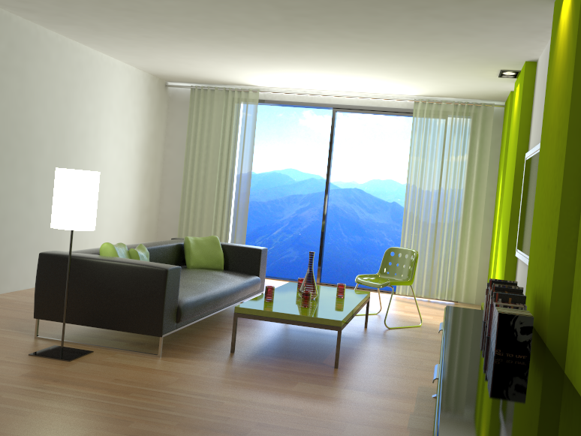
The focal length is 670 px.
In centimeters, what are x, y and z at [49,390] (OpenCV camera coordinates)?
(-134, 96, 376)

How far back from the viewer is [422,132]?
8625 millimetres

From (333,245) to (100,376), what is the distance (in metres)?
11.4

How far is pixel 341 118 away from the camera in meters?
15.2

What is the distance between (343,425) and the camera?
361 centimetres

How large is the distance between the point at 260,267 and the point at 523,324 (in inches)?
165

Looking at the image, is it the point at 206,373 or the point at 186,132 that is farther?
the point at 186,132

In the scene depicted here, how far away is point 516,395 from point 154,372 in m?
2.57

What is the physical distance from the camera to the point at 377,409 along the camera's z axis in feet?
12.9

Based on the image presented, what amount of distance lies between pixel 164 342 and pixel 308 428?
191 cm

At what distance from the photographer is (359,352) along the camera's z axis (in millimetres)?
5348

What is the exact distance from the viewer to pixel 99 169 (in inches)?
314

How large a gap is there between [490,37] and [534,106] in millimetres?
944

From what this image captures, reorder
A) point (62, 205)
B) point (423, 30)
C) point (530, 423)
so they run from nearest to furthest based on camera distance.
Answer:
point (530, 423), point (62, 205), point (423, 30)

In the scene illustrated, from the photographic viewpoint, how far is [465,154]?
28.0 ft

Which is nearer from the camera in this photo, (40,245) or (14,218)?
(14,218)

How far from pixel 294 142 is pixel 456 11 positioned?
1054 centimetres

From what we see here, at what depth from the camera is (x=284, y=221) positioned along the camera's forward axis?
1530 cm

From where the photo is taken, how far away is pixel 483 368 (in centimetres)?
271

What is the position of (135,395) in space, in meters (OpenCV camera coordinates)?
(-0.88, 1.00, 3.81)

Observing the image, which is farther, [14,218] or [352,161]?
[352,161]

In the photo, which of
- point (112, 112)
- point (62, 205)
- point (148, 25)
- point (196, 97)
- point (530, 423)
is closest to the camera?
point (530, 423)

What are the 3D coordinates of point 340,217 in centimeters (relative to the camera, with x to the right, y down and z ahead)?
(115, -2, 1524)
